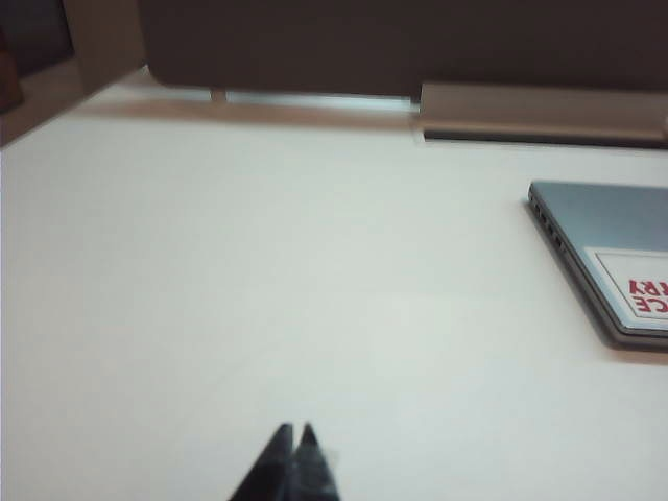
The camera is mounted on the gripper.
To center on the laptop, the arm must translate right.
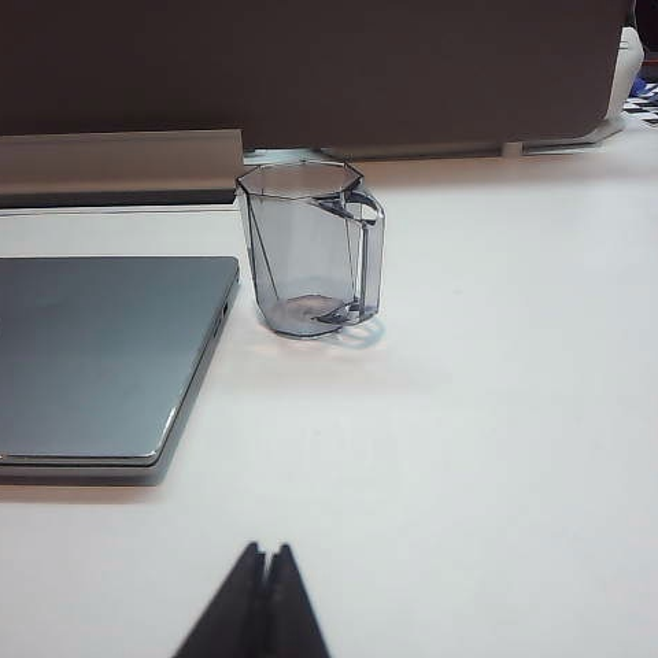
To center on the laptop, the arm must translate left.
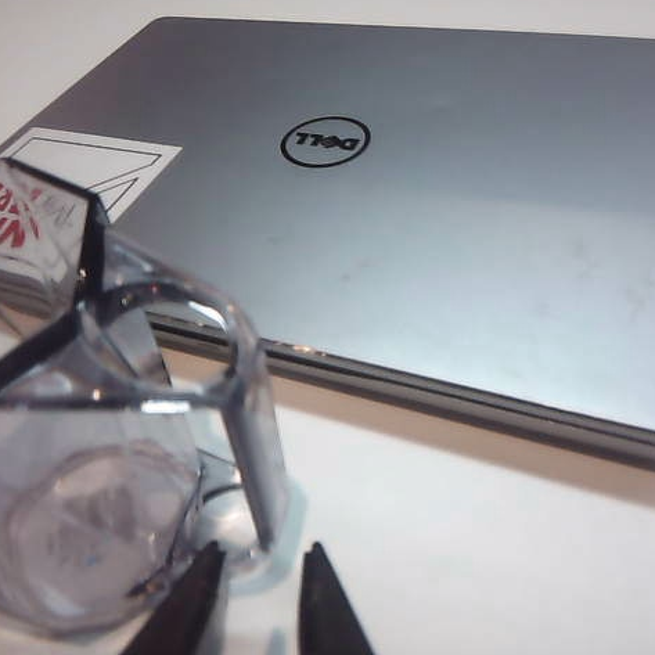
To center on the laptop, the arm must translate right.
